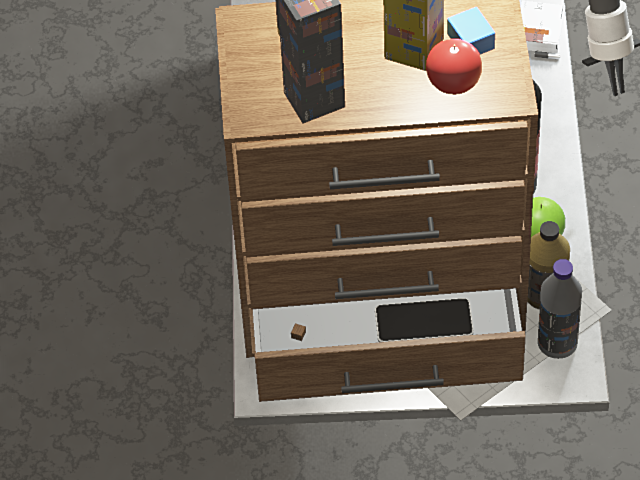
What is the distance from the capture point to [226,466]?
498.9cm

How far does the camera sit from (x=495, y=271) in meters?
3.90

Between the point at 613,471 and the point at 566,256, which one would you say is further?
the point at 613,471

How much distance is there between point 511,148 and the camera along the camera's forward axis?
365.6 cm

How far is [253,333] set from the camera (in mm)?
4075

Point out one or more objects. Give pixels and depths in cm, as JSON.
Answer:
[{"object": "box", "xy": [312, 56], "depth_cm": 351.4}]

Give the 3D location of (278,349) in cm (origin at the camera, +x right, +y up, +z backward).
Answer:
(-6.6, -17.5, -405.1)

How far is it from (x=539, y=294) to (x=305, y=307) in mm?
378

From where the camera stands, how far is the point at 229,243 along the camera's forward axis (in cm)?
531.4

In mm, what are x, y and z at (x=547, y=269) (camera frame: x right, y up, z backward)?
(360, -47, -4003)

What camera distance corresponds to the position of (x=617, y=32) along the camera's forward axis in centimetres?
409.7

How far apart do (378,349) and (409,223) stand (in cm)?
23.0

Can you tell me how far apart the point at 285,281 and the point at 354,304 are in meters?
0.25

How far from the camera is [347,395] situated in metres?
4.01

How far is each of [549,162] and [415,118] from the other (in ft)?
2.31

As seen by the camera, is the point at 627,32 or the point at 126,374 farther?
the point at 126,374

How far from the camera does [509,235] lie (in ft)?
12.55

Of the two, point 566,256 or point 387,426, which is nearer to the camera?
point 566,256
